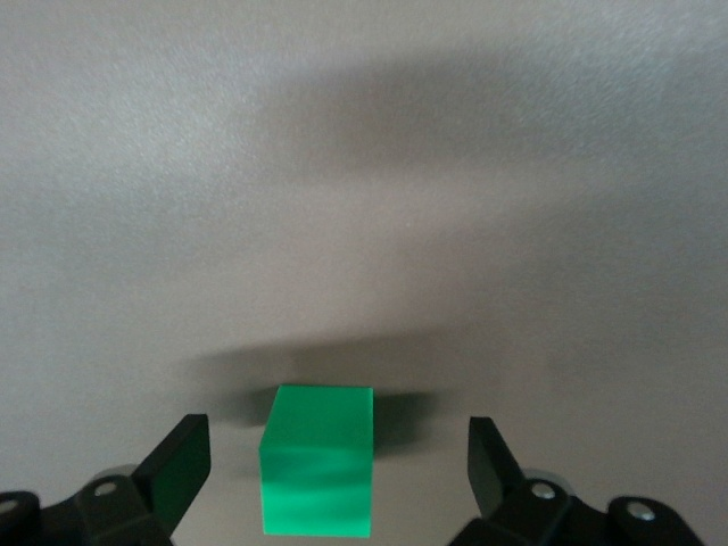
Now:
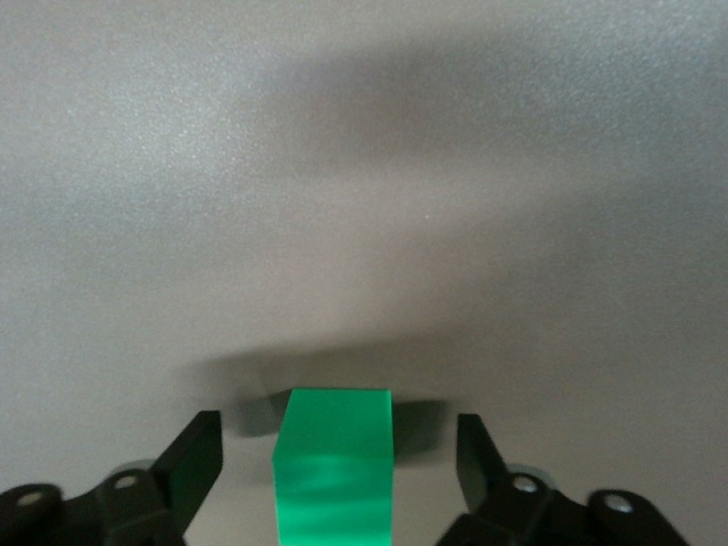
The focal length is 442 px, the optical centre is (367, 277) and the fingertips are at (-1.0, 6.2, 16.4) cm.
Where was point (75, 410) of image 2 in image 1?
[69, 403]
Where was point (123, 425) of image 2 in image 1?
[115, 419]
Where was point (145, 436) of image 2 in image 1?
[136, 429]
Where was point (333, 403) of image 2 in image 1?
[318, 398]
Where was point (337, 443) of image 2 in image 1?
[321, 437]
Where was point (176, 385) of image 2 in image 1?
[168, 380]
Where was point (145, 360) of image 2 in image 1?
[138, 356]
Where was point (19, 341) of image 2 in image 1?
[17, 337]
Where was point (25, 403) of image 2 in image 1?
[20, 396]
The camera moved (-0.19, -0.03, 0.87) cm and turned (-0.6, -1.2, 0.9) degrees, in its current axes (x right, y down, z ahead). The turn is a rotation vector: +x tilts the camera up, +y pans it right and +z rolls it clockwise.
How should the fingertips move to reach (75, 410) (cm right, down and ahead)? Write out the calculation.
Same point in image 1: (69, 403)
Lens distortion: small
With the camera's turn undone = (69, 403) rotated by (0.6, 1.2, -0.9) degrees = (85, 401)
Disparity in x = 85 - 75 = 10 px
Pixels from centre = 85 - 367 = -282 px
Depth = (focal length * move right - pixels from centre * move ahead) / disparity = (442 * (-0.19) - (-282) * 0.87) / 10 = (-83.98 - (-245.34)) / 10 = 161.36 / 10 = 16.1 cm
Right of the camera: about -10.8 cm
Down from the camera: about 4.9 cm
Offset = (right, down, depth) - fingertips = (-10.8, 4.9, 16.1) - (-1.0, 6.2, 16.4) = (-9.8, -1.3, -0.3) cm
Would closing now pinch that exact spot? no
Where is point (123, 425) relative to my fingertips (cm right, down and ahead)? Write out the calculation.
Same point in image 1: (115, 419)
Lens distortion: small
With the camera's turn undone = (115, 419) rotated by (0.6, 1.2, -0.9) degrees = (130, 416)
Disparity in y = 416 - 425 = -9 px, too small to triangulate
Estimated depth: about 15.7 cm
Right of the camera = (x - centre x) * depth / focal length = (123 - 367) * 15.7 / 442 = -8.7 cm
Down from the camera = (y - centre y) * depth / focal length = (425 - 277) * 15.7 / 442 = 5.3 cm
Offset = (right, down, depth) - fingertips = (-8.7, 5.3, 15.7) - (-1.0, 6.2, 16.4) = (-7.7, -0.9, -0.7) cm
Would closing now pinch that exact spot? no
